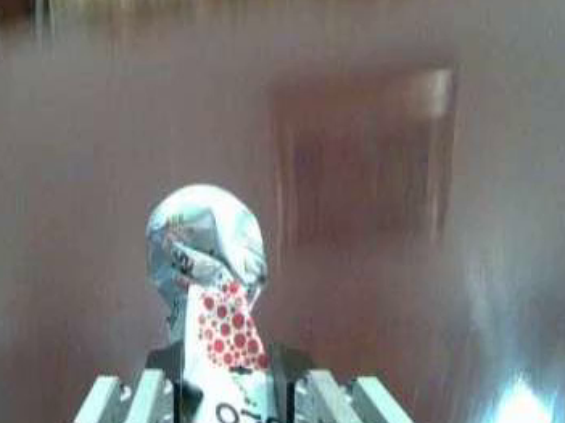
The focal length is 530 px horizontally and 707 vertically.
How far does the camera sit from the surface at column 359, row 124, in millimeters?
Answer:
527
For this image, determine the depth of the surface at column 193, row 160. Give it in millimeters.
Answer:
510
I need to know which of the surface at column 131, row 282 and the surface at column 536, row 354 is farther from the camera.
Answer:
surface at column 131, row 282
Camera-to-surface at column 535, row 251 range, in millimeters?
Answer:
402
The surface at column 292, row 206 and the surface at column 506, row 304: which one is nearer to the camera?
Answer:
surface at column 506, row 304
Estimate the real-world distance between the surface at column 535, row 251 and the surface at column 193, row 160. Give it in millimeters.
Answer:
292
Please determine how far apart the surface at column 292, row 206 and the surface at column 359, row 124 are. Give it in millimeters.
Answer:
116
